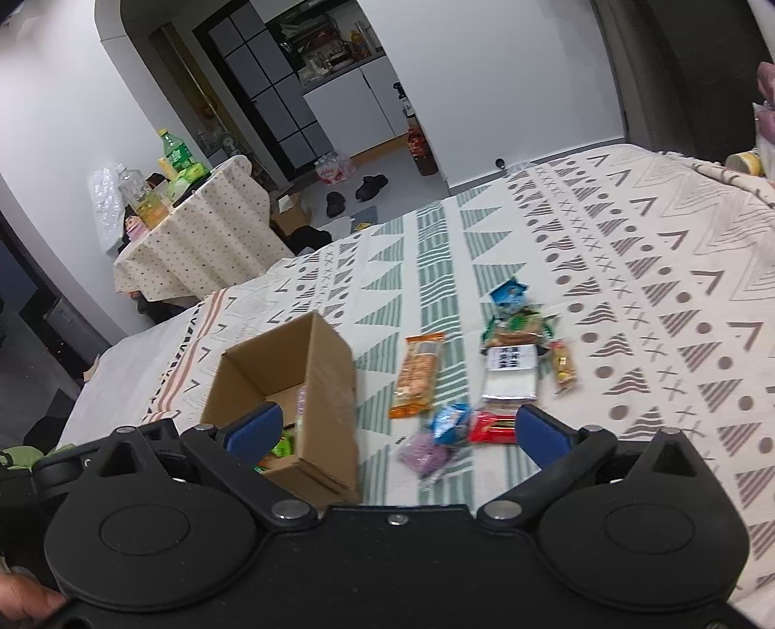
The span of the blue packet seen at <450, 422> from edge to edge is 33 millimeters.
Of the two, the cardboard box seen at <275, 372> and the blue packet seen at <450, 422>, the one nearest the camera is the blue packet.
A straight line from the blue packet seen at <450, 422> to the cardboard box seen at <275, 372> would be 259 millimeters long.
